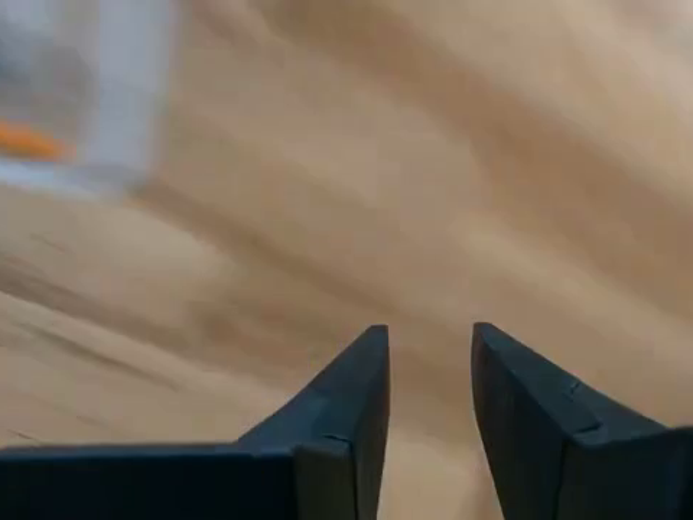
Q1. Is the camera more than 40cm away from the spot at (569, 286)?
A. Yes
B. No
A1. B

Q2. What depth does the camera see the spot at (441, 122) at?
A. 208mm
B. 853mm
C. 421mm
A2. A

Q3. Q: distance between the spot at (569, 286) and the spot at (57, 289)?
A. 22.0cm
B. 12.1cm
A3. A

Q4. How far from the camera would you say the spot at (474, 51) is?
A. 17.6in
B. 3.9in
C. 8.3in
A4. C

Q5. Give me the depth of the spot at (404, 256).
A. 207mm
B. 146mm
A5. A

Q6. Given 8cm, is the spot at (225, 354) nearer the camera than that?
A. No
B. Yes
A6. A

